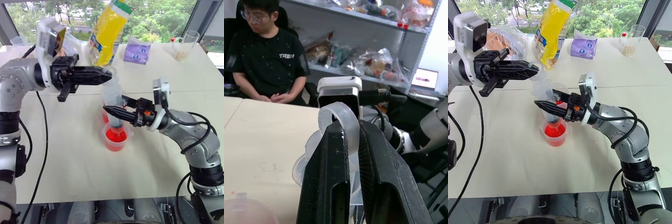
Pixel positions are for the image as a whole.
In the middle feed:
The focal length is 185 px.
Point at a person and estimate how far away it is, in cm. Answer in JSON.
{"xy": [271, 61], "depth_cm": 103.0}
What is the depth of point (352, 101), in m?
0.17
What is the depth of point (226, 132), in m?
0.45
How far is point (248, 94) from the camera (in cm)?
98.4
